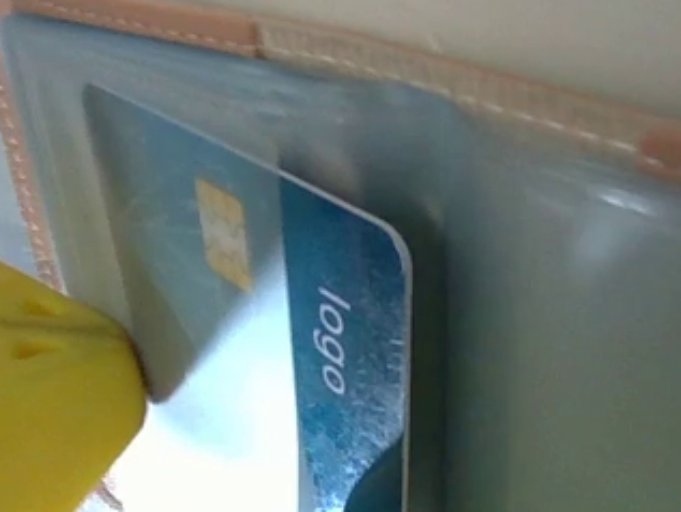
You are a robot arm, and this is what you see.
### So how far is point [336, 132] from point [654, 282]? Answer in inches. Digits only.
1.3

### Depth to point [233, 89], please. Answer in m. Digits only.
0.090

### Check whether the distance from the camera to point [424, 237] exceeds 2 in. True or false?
True.

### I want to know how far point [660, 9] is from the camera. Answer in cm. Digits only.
6.2

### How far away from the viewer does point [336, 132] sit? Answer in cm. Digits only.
8.0

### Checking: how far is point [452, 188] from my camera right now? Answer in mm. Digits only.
75

